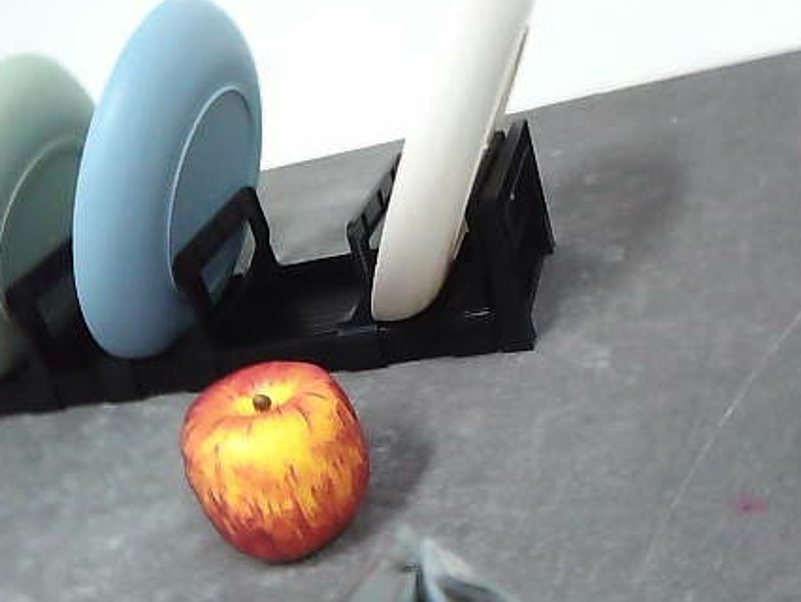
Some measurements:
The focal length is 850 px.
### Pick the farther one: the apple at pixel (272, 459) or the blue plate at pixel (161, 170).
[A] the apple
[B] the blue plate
B

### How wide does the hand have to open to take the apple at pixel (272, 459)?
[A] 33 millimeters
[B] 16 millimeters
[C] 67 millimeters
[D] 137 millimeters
C

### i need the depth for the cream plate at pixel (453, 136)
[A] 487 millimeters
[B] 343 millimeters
B

